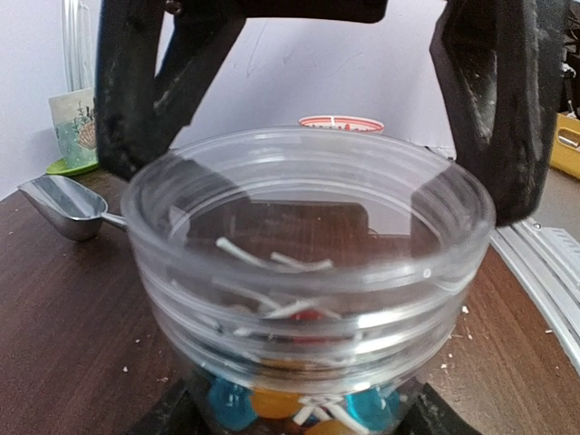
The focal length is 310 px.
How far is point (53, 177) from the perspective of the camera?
25.4cm

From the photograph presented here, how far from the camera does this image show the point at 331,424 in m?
0.06

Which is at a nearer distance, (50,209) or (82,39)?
(50,209)

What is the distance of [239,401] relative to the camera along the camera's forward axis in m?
0.06

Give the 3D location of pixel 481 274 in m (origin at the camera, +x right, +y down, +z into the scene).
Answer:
(0.150, 0.039, 0.216)

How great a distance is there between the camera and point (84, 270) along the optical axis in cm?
21.3

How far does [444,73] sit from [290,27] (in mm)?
520

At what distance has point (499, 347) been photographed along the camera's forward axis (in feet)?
0.50

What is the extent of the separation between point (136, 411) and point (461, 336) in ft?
0.62

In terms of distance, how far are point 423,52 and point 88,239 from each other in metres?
0.62

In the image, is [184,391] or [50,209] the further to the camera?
[50,209]

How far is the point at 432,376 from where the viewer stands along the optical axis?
140 mm

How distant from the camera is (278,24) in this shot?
18.79 inches

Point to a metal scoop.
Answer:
[63,204]

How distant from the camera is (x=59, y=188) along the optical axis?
25.3 cm

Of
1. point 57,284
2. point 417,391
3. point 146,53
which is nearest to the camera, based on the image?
point 146,53

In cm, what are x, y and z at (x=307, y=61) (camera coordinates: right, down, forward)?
(1.9, -30.8, 51.1)

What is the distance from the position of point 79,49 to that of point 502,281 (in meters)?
0.84

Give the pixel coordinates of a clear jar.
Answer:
[308,273]
